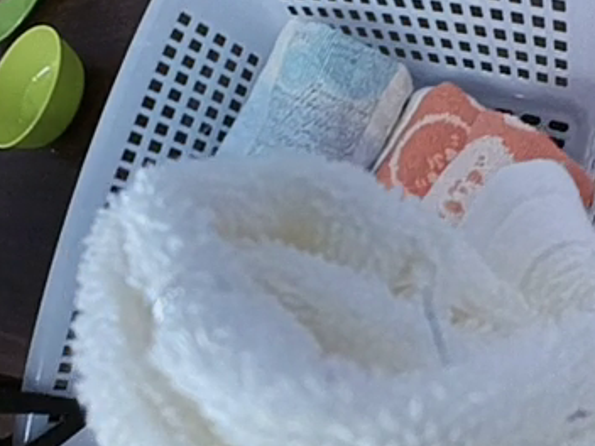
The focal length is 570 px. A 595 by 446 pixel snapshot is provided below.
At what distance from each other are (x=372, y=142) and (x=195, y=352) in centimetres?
23.3

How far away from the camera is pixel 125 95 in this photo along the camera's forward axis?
29.5 centimetres

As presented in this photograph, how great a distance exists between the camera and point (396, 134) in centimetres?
27.9

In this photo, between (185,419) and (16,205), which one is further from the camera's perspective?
(16,205)

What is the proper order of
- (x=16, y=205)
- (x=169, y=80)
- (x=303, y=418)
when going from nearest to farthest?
(x=303, y=418)
(x=169, y=80)
(x=16, y=205)

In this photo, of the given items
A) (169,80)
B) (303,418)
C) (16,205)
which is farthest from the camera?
(16,205)

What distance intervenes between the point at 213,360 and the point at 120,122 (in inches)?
10.40

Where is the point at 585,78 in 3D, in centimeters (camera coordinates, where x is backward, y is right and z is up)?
(-24.6, 13.8, 7.0)

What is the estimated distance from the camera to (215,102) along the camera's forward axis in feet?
1.098

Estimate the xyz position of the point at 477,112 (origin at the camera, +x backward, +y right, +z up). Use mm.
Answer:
(-256, 84, 52)

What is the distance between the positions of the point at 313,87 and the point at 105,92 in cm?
26.3

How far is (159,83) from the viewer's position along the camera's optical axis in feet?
1.013

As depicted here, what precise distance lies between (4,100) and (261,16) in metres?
0.301

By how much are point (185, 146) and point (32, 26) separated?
36.4cm

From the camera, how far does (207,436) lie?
57mm

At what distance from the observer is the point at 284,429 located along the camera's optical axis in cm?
5.4

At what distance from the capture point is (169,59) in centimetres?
30.7

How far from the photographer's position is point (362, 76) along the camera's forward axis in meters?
0.273

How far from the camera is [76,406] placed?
0.298 m

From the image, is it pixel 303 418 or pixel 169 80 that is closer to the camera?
pixel 303 418

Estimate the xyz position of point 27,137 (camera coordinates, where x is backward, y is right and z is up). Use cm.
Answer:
(-43.5, -22.3, 7.0)

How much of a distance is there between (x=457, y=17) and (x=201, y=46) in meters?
0.145
